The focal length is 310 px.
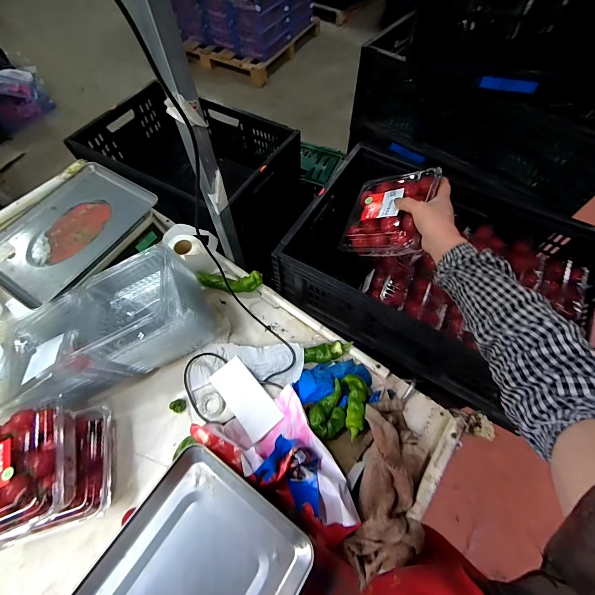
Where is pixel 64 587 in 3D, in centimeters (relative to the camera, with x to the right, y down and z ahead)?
(-40.3, 50.1, 56.4)

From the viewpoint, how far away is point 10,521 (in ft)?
1.547

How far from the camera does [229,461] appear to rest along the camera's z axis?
0.517m

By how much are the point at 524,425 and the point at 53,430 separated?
636mm

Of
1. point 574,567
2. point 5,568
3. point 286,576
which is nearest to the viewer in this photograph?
point 574,567

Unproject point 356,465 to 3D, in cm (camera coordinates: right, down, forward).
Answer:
(10.5, 29.4, 55.5)

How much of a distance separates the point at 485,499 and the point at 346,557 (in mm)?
1241

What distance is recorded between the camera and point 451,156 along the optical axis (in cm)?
70.8

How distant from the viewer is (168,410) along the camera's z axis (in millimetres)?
623

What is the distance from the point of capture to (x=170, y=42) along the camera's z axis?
36.1 centimetres

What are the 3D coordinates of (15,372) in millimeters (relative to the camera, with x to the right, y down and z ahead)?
(-511, 135, 573)

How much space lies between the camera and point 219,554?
0.476m

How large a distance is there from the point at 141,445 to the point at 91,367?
0.184 meters

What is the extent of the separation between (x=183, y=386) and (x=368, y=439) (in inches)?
14.82

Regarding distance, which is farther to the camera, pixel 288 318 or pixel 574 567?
pixel 288 318

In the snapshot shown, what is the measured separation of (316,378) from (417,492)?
0.261 metres

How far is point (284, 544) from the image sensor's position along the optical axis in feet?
1.528

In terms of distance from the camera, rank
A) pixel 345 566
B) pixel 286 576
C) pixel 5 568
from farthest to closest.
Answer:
pixel 5 568 → pixel 345 566 → pixel 286 576

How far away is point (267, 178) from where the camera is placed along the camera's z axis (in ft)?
2.933

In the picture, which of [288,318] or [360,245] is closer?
[360,245]

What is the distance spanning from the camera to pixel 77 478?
1.743 ft

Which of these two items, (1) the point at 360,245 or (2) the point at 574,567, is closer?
(2) the point at 574,567

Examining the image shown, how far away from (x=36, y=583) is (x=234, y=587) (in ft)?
1.335
